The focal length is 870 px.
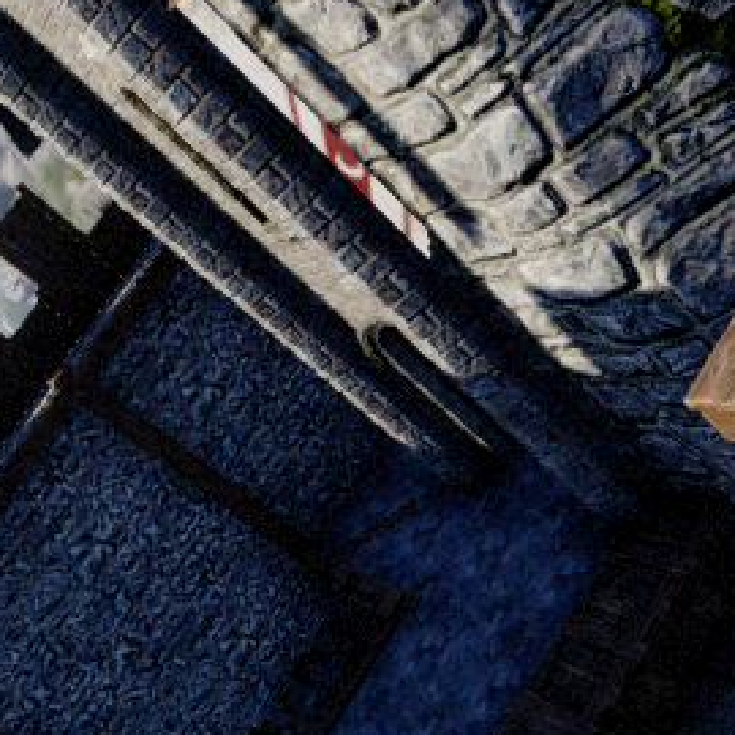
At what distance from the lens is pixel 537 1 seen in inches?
235

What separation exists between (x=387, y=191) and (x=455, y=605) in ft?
19.3

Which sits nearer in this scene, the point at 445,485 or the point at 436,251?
the point at 436,251

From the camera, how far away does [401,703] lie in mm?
10462

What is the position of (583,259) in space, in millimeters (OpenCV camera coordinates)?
(1642, -780, 7135)

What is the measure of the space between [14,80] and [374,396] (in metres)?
5.52

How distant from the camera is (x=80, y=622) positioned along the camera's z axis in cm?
1266

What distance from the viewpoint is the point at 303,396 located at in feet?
47.7

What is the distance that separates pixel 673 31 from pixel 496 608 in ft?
21.9

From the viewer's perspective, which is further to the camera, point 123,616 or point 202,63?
point 123,616

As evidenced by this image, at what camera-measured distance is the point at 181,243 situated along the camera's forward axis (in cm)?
1033

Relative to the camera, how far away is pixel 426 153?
704 centimetres

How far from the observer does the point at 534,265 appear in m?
7.51

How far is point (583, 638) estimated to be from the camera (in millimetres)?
9098

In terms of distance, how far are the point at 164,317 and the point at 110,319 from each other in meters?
0.88

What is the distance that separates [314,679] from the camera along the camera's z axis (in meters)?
14.7

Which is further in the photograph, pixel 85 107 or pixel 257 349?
pixel 257 349

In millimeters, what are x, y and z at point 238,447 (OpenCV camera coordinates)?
(-2140, 1354, 13967)

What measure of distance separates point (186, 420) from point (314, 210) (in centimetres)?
657

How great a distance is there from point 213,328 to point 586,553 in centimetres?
678

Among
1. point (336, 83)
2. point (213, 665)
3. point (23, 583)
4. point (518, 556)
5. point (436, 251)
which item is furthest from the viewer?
point (213, 665)

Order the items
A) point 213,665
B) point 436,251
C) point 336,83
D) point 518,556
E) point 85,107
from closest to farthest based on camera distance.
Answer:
point 336,83 < point 436,251 < point 85,107 < point 518,556 < point 213,665

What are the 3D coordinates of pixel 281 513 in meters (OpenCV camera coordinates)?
(-1.48, 2.49, 14.34)
